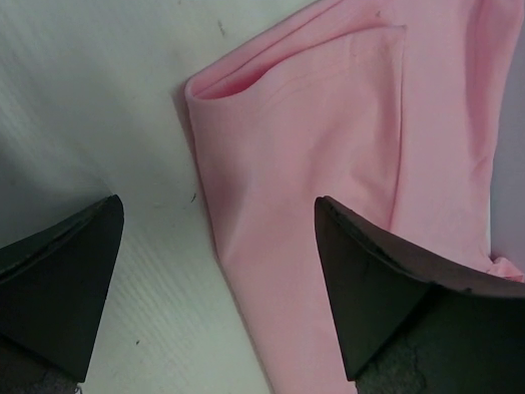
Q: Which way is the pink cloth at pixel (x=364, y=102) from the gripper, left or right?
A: right
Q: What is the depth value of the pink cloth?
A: 237 mm
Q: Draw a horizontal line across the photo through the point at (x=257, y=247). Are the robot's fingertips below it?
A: no
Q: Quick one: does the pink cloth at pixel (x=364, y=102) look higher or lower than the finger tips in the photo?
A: higher
